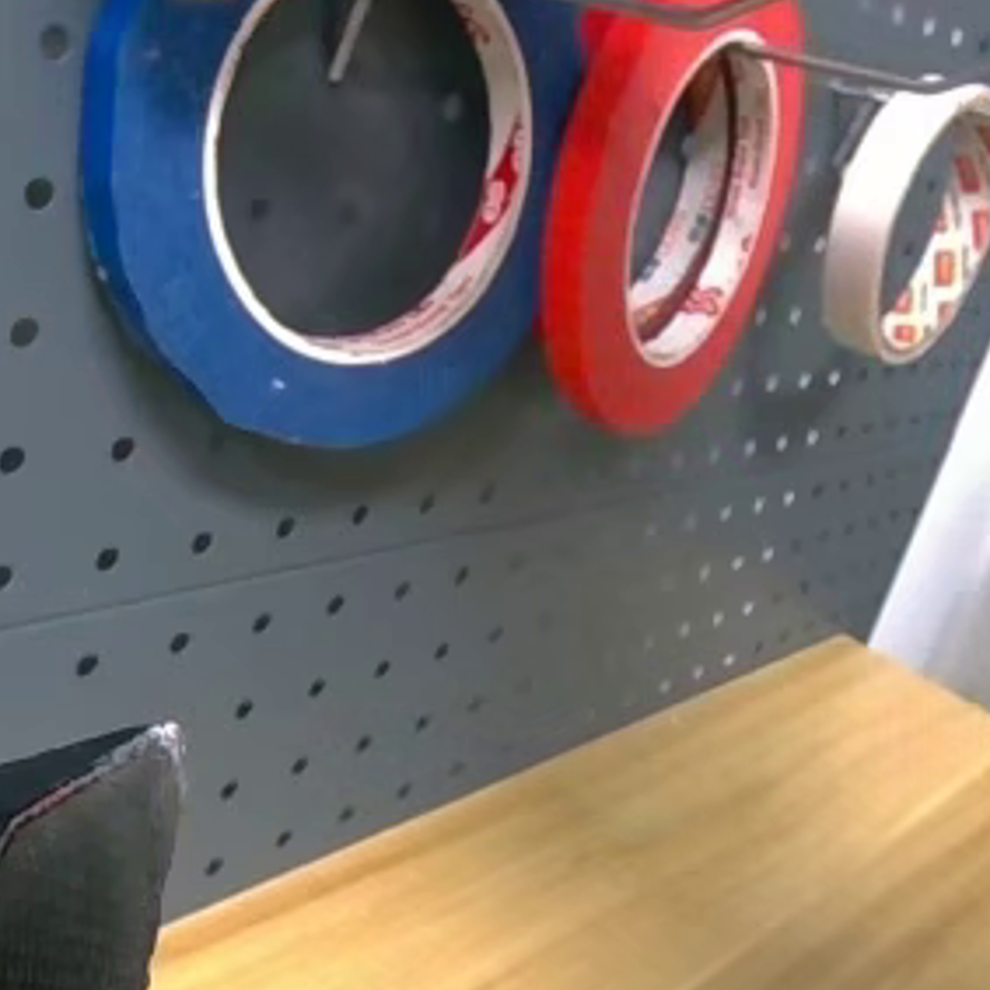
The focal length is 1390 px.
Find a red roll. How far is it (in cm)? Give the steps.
Location: (627, 369)
Edges: (624, 431), (703, 34)
Apparent span = sqrt((703 - 624)**2 + (431 - 34)**2) = 405 px
Actual span ~ 9.9 cm
Distance from the camera = focal length * actual span / apparent span = 1390 * 9.9 / 405 = 34.0 cm
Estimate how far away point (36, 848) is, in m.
0.08
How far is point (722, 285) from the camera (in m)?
0.38
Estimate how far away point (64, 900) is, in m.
0.08
